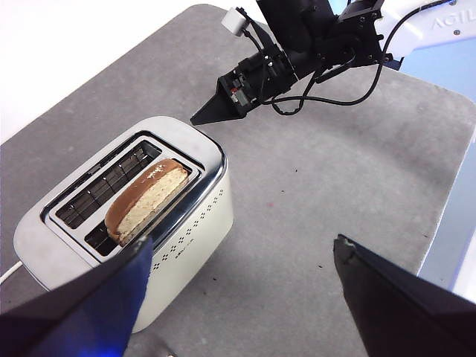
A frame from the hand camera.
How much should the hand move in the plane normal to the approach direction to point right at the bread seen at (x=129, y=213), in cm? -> left 11.4 centimetres; down 7.9 centimetres
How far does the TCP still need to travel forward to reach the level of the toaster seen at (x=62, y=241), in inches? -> 8.2 inches
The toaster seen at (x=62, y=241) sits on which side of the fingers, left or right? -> left
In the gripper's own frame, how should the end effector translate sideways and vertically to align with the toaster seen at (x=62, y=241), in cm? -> left 19.9 centimetres; down 12.3 centimetres
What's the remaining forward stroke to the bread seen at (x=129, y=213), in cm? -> 18.9 centimetres
